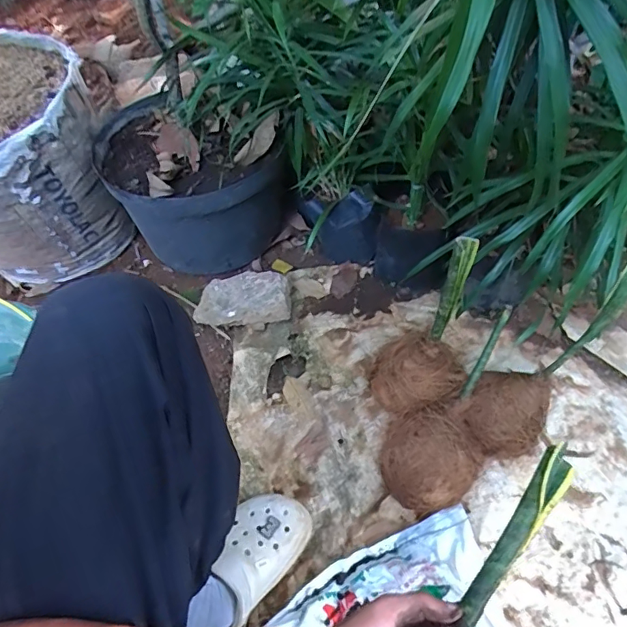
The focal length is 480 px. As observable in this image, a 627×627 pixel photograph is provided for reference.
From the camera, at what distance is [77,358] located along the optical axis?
329 mm

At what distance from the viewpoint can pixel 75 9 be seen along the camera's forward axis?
46.34 inches

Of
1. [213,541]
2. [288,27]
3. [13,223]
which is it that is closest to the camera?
[213,541]

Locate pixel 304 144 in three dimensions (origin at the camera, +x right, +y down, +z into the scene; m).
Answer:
(-0.016, -0.293, 0.837)

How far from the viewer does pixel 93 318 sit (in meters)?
0.332

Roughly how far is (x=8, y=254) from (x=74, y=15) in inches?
29.73

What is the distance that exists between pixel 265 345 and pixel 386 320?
21.4cm

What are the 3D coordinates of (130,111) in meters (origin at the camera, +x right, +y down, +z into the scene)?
(-0.335, -0.370, 0.882)

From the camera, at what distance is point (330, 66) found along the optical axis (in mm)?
752

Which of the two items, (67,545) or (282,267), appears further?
(282,267)

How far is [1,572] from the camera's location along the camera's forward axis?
31.8 centimetres

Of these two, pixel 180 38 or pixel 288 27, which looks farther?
pixel 180 38

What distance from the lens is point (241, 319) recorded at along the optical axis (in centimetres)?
82.4

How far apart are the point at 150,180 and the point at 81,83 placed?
6.86 inches

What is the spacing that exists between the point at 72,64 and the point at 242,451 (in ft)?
2.178

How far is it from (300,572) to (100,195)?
69.6 cm

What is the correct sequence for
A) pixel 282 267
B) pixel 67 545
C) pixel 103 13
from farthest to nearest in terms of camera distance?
pixel 103 13, pixel 282 267, pixel 67 545

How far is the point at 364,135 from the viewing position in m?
0.787

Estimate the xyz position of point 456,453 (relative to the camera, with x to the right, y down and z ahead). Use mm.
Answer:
(178, 174, 599)

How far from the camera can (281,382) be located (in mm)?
770

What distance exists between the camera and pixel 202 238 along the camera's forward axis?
838 millimetres

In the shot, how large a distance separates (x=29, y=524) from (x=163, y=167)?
0.626 metres
